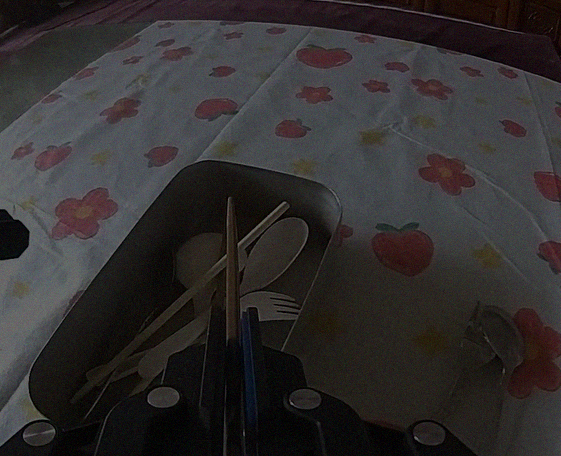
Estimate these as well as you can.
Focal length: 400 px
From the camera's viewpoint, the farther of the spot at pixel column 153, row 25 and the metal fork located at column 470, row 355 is the spot at pixel column 153, row 25.
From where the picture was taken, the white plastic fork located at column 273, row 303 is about 9.7 inches away.
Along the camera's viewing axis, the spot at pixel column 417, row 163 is 14.2 inches out.
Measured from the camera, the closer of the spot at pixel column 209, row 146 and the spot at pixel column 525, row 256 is the spot at pixel column 525, row 256.
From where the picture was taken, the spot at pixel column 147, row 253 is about 10.4 inches away.
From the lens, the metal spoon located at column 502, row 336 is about 8.8 inches away.
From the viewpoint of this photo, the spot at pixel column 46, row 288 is 10.9 inches away.
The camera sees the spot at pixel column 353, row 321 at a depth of 10.1 inches.
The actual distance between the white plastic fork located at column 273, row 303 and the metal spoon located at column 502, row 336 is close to 6.1 inches.
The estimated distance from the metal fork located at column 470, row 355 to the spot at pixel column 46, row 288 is 12.3 inches.
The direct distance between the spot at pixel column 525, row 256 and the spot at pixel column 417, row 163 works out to 5.3 inches.
